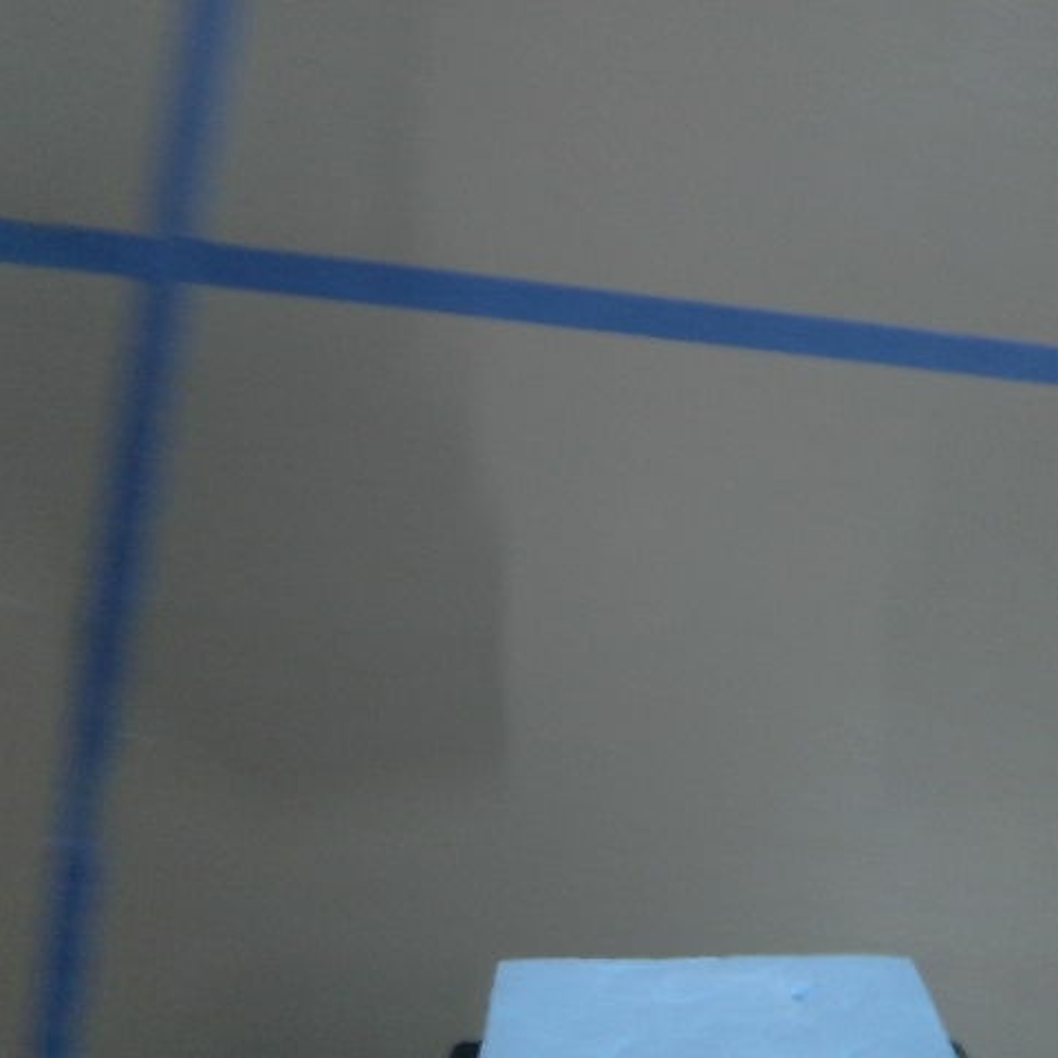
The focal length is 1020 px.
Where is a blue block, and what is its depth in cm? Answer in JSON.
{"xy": [748, 1003], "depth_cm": 13.8}
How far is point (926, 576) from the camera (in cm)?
26.7
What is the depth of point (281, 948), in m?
0.252
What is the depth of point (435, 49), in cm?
23.9
